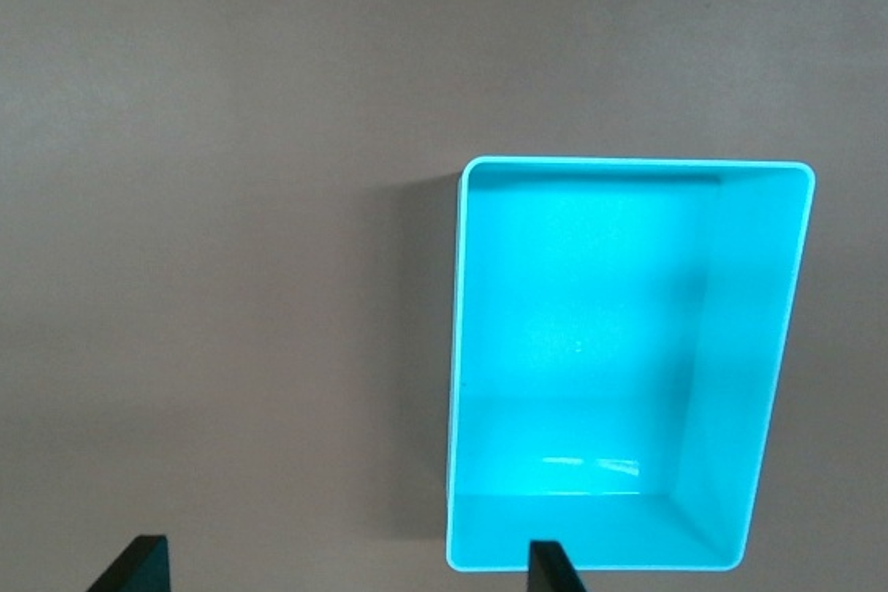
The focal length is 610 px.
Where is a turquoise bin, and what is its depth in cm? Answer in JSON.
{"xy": [624, 287], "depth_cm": 52.8}
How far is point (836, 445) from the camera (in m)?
0.570
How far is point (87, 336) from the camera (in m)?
0.535
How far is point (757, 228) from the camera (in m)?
0.465
